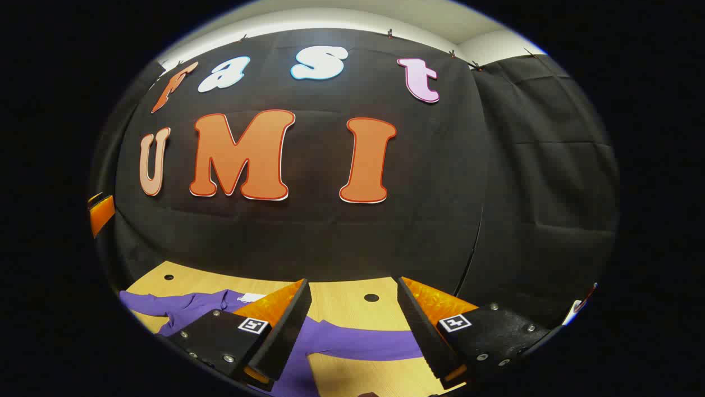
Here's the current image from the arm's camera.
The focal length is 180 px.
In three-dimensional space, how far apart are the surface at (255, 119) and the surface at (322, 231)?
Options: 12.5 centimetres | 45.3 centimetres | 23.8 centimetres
45.3 centimetres

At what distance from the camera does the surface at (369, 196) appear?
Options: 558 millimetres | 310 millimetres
558 millimetres

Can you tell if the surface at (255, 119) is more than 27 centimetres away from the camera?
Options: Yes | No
Yes

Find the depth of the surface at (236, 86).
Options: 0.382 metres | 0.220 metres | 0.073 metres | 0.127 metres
0.382 metres

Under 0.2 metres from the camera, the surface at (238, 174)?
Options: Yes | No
No

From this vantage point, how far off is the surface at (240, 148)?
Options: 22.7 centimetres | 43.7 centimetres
43.7 centimetres

